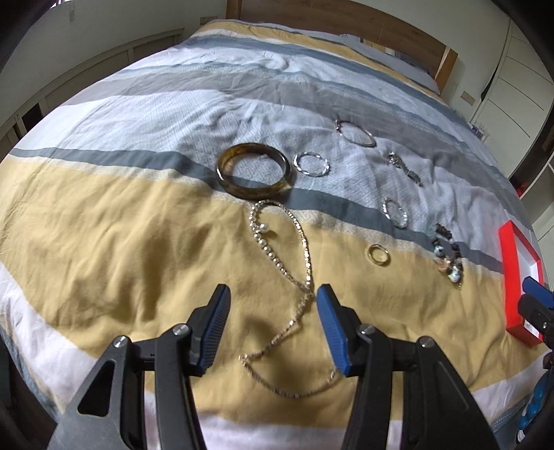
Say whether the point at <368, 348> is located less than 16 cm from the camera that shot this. yes
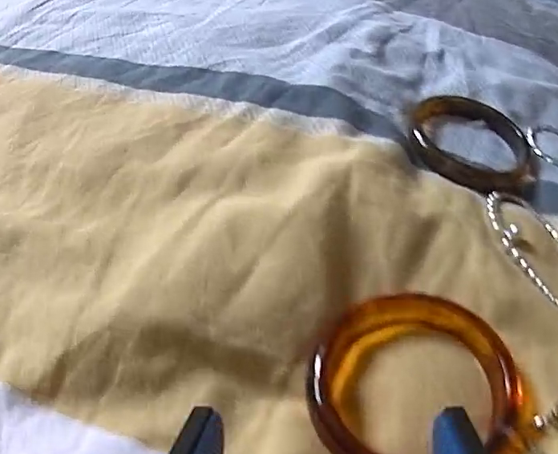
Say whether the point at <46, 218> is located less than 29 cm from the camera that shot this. yes
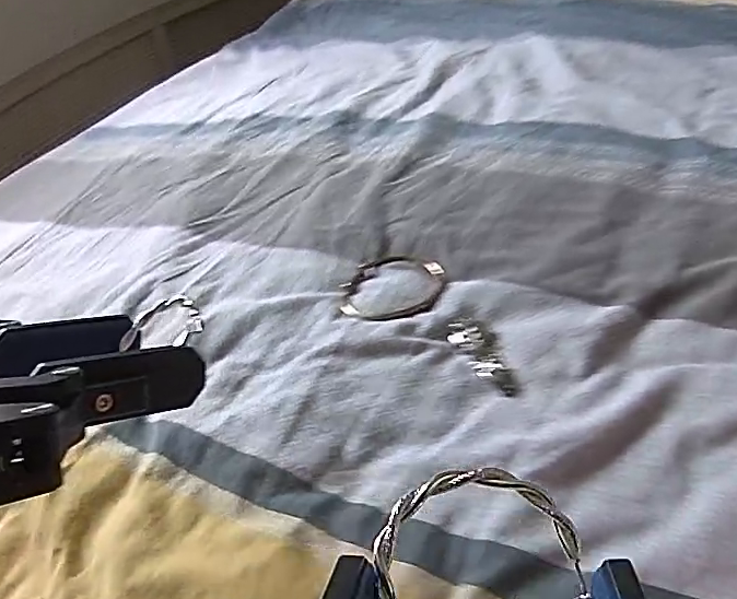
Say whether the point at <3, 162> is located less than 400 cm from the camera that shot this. yes
